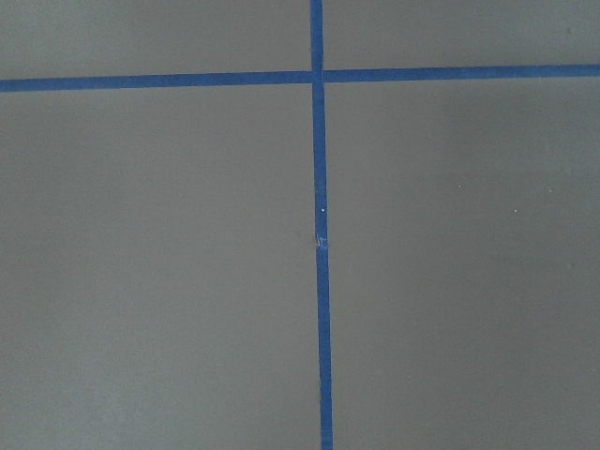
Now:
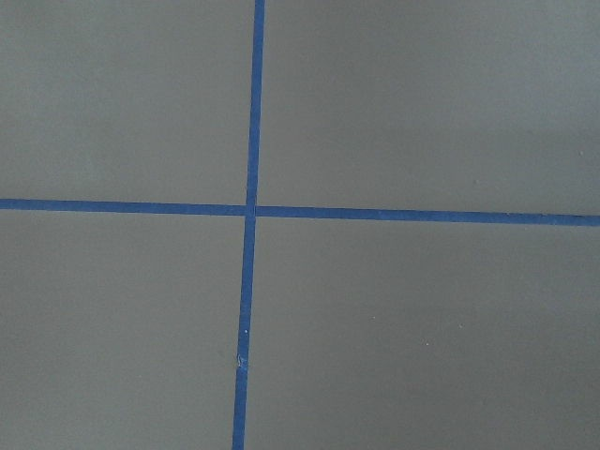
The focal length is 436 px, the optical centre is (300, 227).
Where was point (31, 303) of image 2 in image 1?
[85, 194]
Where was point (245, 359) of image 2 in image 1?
[324, 238]
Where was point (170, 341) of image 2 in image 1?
[243, 224]
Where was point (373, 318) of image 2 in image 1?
[458, 187]
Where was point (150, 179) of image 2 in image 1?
[197, 46]
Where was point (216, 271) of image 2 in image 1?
[285, 147]
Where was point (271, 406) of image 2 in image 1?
[355, 281]
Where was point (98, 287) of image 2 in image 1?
[157, 172]
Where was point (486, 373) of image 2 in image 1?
[573, 236]
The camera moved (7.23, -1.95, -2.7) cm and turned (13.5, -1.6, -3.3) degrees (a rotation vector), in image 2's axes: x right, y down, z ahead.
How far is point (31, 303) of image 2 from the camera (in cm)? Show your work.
In image 1: (85, 194)
Lens distortion: small
Corrected for the turn = (85, 194) rotated by (-13.5, 1.6, 3.3) degrees = (98, 285)
Disparity in x = 98 - 31 = 67 px
Pixels from centre = 98 - 300 = -202 px
Depth = (focal length * move right - pixels from centre * move ahead) / disparity = (436 * 7.23 - (-202) * (-2.7)) / 67 = (3152.28 - 545.4) / 67 = 2606.88 / 67 = 38.9 cm
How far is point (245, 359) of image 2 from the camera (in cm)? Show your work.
In image 1: (324, 238)
Lens distortion: small
Corrected for the turn = (324, 238) rotated by (-13.5, 1.6, 3.3) degrees = (334, 345)
Disparity in x = 334 - 245 = 89 px
Pixels from centre = 334 - 300 = 34 px
Depth = (focal length * move right - pixels from centre * move ahead) / disparity = (436 * 7.23 - 34 * (-2.7)) / 89 = (3152.28 - (-91.8)) / 89 = 3244.08 / 89 = 36.5 cm
